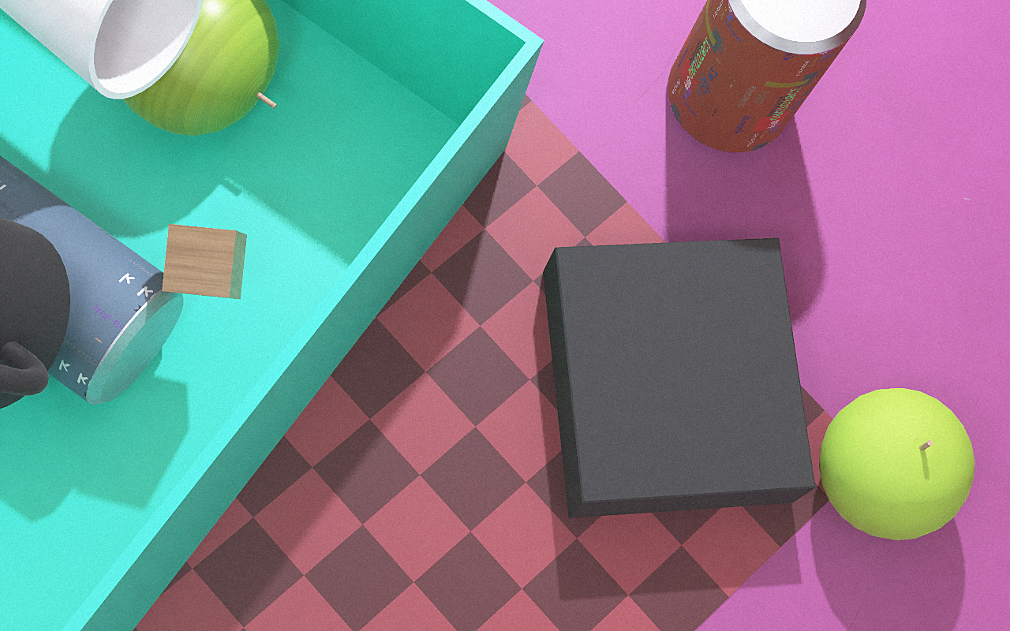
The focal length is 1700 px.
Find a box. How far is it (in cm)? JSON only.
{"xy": [675, 377], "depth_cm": 79.0}
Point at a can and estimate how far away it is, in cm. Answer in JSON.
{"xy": [755, 66], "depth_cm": 77.8}
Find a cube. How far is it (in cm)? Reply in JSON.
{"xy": [204, 261], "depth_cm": 72.6}
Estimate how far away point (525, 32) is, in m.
0.741
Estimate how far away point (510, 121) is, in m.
0.808
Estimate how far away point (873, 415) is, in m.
0.778
